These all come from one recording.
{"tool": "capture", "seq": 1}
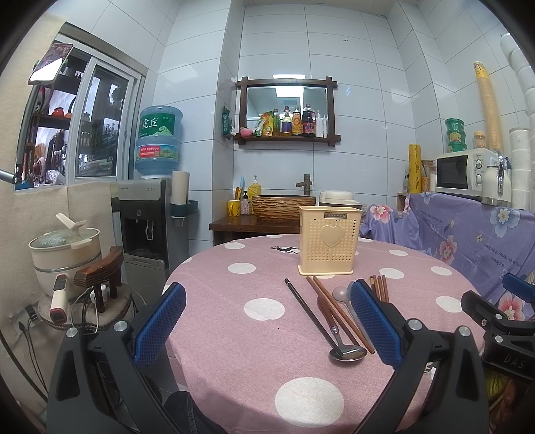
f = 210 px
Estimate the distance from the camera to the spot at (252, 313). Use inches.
around 12.1 inches
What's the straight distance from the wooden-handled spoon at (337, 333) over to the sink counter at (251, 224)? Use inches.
around 35.3 inches
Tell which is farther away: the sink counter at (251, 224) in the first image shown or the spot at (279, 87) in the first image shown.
the spot at (279, 87) in the first image shown
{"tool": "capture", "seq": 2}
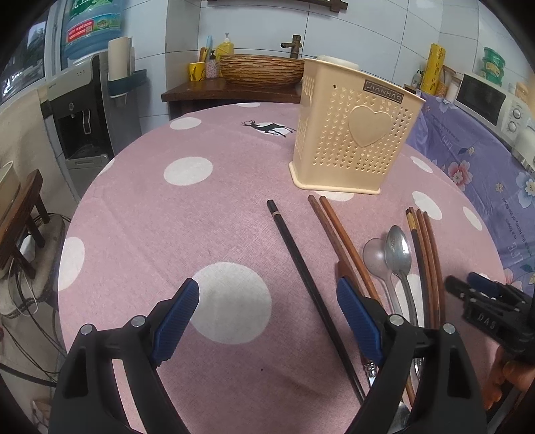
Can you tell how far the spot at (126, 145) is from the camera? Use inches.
around 27.4 inches
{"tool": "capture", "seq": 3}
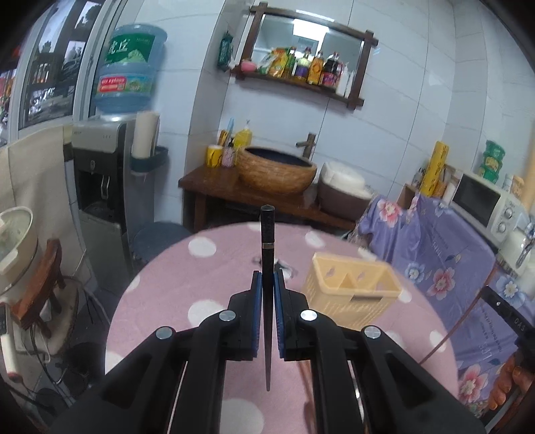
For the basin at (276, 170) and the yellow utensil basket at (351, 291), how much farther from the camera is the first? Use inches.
around 22.1 inches
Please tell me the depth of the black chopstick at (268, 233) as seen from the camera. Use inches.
around 3.9 inches
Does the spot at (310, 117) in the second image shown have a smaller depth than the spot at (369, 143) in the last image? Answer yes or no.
yes
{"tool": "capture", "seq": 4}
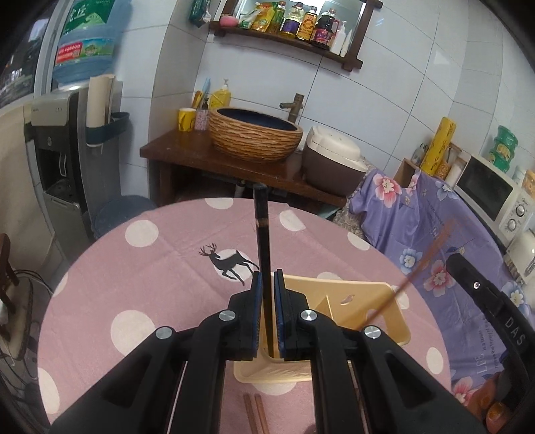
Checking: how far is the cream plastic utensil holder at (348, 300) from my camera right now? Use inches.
around 7.4 inches
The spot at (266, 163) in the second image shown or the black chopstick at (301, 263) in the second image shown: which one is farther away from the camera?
the spot at (266, 163) in the second image shown
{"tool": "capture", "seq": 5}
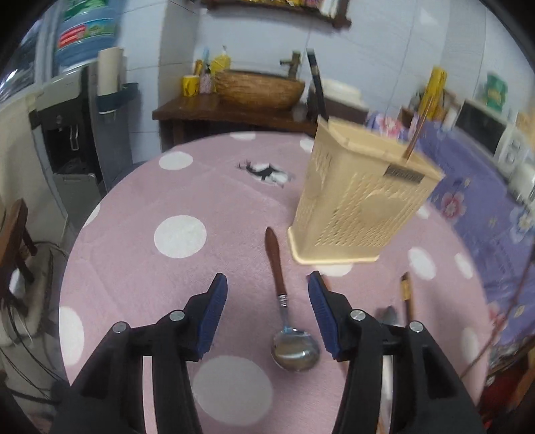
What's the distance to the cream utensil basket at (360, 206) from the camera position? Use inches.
around 7.1 inches
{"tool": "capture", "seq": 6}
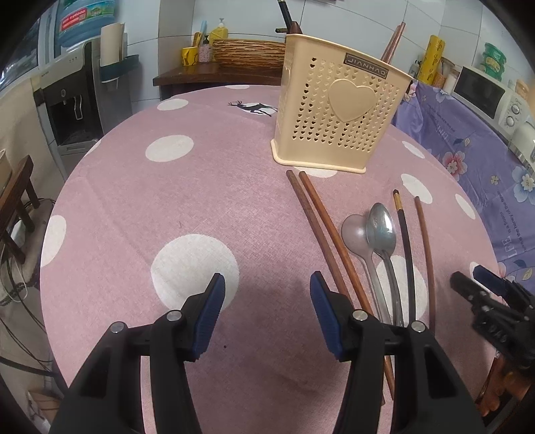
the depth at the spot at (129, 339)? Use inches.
around 2.4 inches
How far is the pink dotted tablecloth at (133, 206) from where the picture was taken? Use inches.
around 6.8 inches
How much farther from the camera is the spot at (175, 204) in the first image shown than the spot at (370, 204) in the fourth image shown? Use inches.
9.8 inches
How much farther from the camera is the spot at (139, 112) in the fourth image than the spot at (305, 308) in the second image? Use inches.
17.0 inches
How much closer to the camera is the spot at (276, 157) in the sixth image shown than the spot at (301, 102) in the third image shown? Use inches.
30.6 inches
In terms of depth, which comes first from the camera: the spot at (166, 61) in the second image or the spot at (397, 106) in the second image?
the spot at (397, 106) in the second image
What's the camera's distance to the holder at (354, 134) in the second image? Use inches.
around 7.6 inches
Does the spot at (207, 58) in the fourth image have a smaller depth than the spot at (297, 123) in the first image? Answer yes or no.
yes
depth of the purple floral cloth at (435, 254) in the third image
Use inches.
around 30.1 inches
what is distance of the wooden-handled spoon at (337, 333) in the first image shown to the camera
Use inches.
around 9.9 inches
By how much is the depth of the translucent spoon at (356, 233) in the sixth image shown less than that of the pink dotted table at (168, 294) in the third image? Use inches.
6.3 inches
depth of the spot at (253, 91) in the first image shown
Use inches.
around 54.2 inches
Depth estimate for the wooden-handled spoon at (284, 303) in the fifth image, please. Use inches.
around 8.0 inches
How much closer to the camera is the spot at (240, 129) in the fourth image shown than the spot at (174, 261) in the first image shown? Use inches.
16.5 inches
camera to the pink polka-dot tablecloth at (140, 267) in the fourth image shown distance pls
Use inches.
around 11.1 inches
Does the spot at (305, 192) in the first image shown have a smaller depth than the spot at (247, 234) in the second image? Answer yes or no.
no
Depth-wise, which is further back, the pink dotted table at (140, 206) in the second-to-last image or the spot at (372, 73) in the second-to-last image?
the spot at (372, 73) in the second-to-last image
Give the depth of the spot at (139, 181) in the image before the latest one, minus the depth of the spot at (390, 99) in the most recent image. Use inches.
5.2 inches
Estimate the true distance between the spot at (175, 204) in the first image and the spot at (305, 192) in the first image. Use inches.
around 33.8 inches
